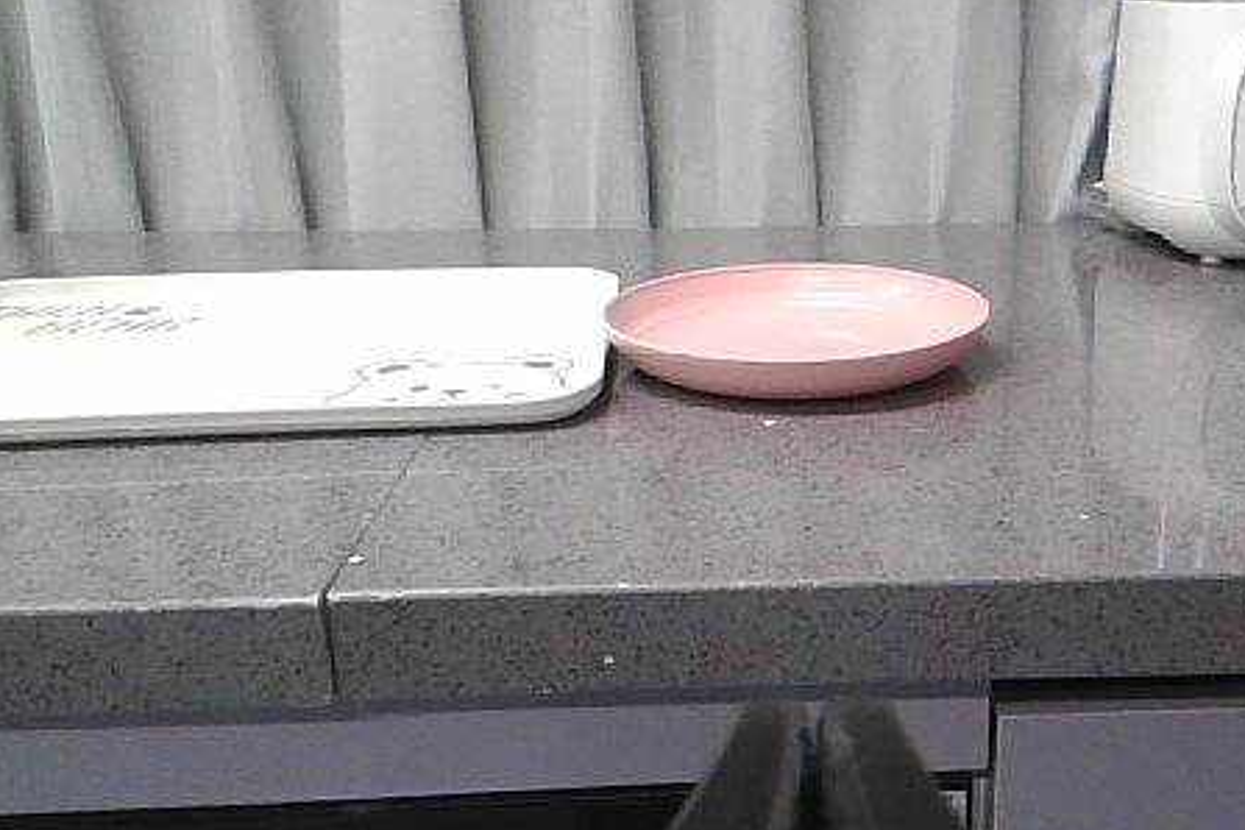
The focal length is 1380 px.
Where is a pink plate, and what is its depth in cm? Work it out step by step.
Pixel: (756, 332)
Edge pixels: (608, 330), (981, 330)
Span in the image = 981 - 608 = 373 px
Real span: about 19.0 cm
Depth = focal length * real span / span in the image = 1380 * 19.0 / 373 = 70.3 cm
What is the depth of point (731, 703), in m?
0.488
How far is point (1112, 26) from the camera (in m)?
1.040
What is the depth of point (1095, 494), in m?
0.547
